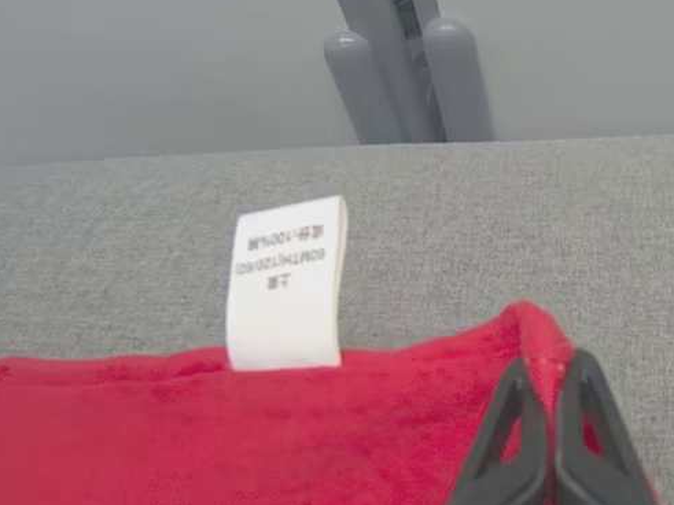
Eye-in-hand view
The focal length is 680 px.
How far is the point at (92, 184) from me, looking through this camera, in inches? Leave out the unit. 12.0
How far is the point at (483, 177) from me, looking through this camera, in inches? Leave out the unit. 9.2
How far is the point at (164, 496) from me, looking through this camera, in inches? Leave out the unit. 6.9
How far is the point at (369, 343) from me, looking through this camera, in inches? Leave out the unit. 7.7
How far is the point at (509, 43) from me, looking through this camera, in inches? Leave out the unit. 20.0
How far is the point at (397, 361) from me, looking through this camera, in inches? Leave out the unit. 6.9
